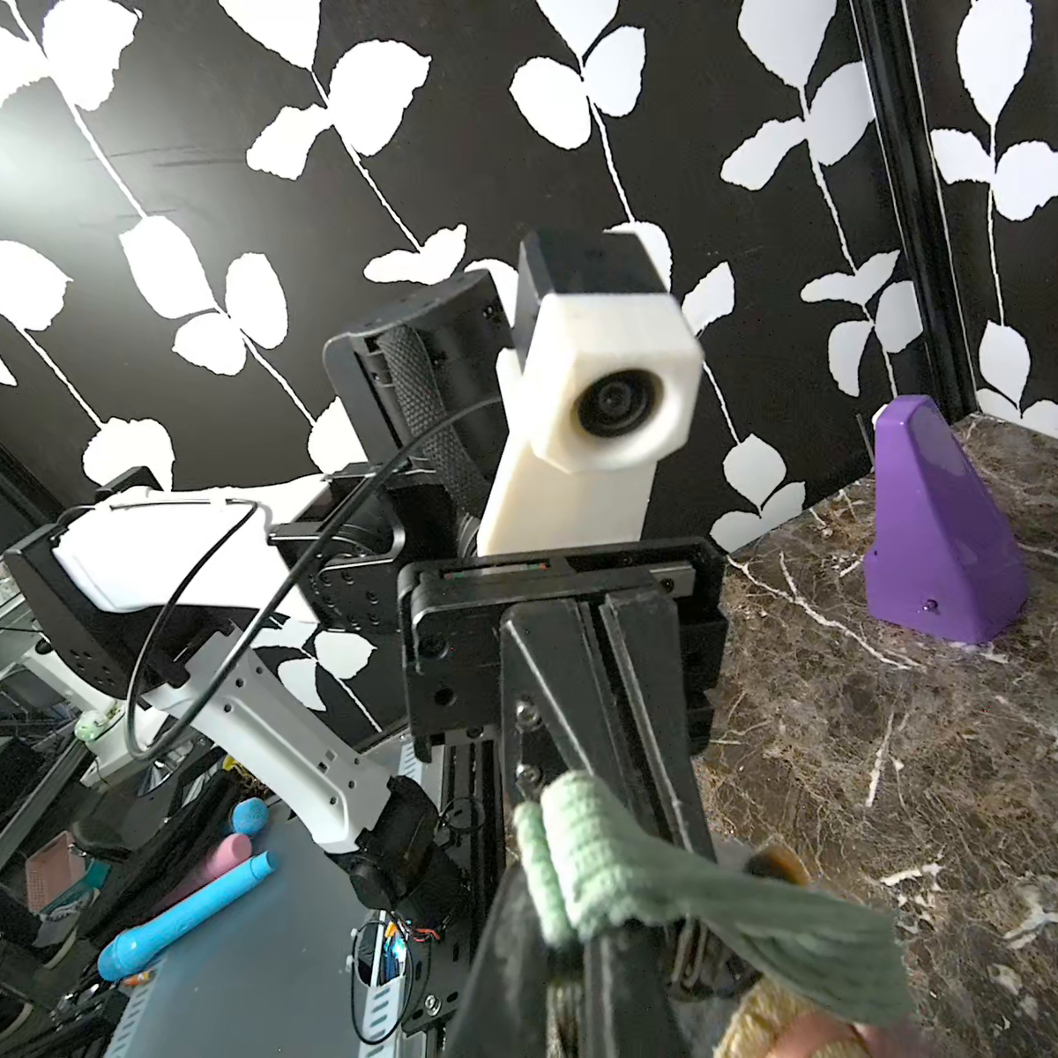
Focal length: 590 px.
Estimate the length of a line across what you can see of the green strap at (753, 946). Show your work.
Actual span ≈ 7.0 cm
Edges: (515, 833), (901, 1017)
Span in pixels = √((901 − 515)² + (1017 − 833)²) = 428 px
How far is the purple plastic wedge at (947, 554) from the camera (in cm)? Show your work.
Actual span ≈ 16.2 cm
Edges: (940, 636), (957, 441)
Span in pixels = √((957 − 940)² + (636 − 441)²) = 196 px
Distance from the camera = focal length × actual span ÷ span in pixels = 590 × 16.2 ÷ 196 = 48.8 cm
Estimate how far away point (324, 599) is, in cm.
25.6
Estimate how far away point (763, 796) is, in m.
0.51
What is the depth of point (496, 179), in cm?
62.0
